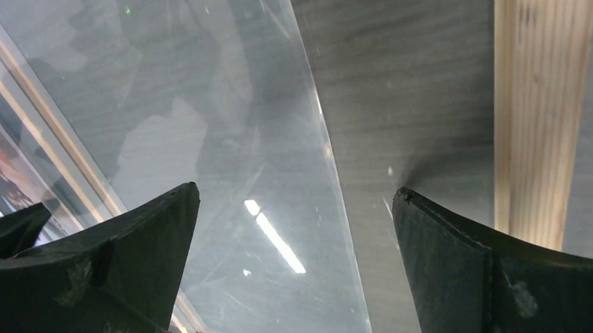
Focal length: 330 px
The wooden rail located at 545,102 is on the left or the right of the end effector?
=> The wooden rail located at 545,102 lies to the gripper's right.
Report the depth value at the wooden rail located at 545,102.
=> Looking through the camera, the wooden rail located at 545,102 is about 0.104 m away.
